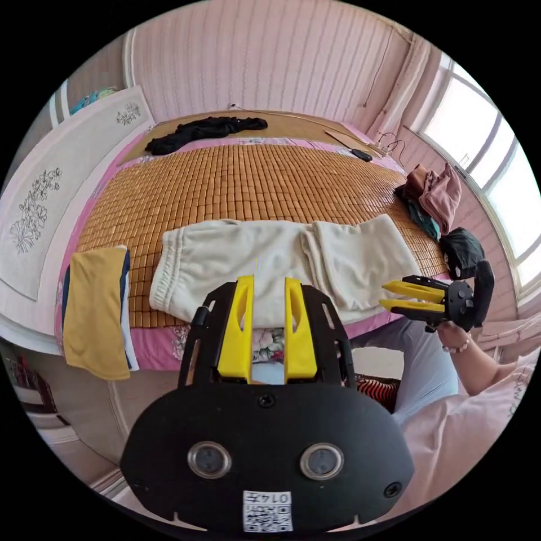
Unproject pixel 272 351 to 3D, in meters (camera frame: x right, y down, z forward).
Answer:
(0.001, 0.207, 0.403)

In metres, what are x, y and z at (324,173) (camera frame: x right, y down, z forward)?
(0.294, -0.566, 0.748)

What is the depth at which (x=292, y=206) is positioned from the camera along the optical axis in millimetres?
603

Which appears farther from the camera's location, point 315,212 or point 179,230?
point 315,212

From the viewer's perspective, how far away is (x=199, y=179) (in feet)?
2.013

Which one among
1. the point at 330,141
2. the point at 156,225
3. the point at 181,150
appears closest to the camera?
the point at 156,225

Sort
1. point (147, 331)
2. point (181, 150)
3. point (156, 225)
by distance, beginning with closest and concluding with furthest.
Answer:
point (147, 331)
point (156, 225)
point (181, 150)

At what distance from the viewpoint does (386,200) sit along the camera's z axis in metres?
0.757

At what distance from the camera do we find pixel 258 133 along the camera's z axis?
3.009 ft

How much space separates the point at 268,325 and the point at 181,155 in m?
1.062

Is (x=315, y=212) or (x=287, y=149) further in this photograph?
(x=287, y=149)

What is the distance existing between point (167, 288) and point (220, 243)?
0.591ft

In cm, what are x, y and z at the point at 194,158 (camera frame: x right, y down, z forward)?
(-44.7, -67.4, 69.6)

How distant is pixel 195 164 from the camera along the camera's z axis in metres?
0.666

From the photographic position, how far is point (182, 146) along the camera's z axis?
0.759 metres

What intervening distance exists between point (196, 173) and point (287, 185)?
44.8 centimetres

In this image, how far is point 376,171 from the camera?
91.6 cm

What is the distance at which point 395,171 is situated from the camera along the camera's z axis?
105.6 cm

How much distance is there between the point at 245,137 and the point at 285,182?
2.045ft

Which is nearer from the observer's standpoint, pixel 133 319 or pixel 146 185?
pixel 133 319

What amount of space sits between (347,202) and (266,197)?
400 mm

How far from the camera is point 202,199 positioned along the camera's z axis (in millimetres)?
560

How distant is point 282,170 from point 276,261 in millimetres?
579
